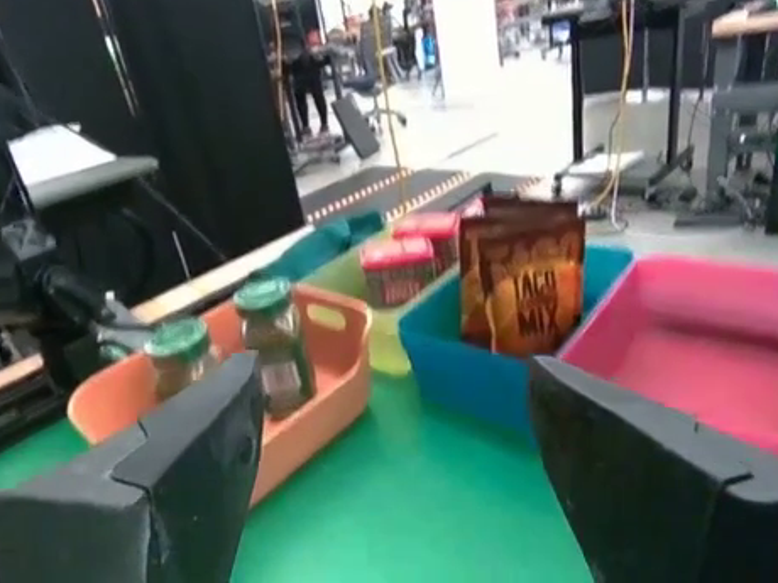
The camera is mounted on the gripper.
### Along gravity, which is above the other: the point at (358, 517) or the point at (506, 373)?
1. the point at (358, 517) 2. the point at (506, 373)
2

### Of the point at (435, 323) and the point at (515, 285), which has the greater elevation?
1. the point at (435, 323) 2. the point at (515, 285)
2

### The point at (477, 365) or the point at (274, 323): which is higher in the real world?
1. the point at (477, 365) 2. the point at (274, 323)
2

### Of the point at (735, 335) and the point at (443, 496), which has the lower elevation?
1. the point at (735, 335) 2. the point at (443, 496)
2

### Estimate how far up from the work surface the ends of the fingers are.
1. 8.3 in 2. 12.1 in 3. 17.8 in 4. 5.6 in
1

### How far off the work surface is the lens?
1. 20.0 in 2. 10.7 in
2

